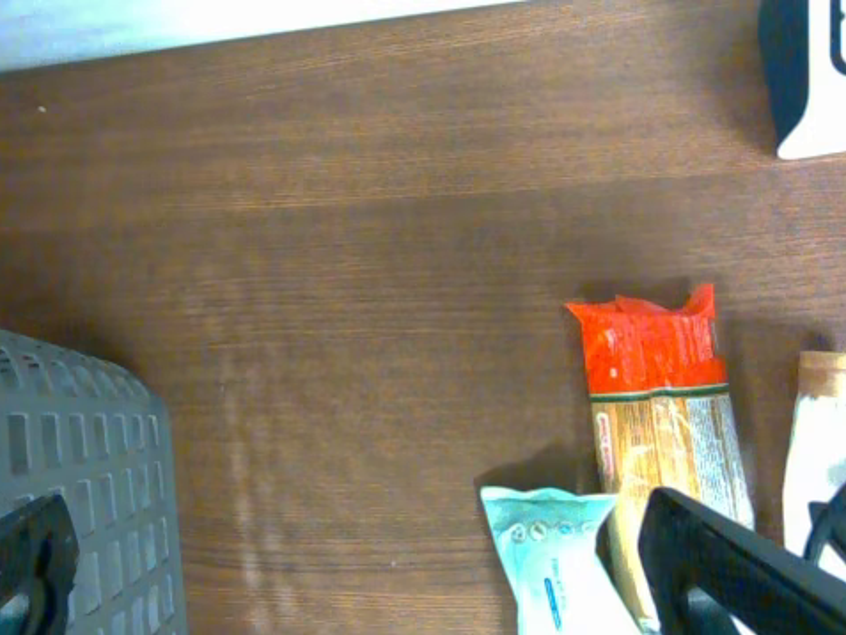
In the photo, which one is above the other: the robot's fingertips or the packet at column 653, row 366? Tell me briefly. In the photo, the packet at column 653, row 366 is above the robot's fingertips.
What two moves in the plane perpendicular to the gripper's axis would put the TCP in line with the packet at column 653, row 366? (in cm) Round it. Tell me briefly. Move 18cm right and 11cm down.
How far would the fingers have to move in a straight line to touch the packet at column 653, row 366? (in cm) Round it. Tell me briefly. About 31cm.
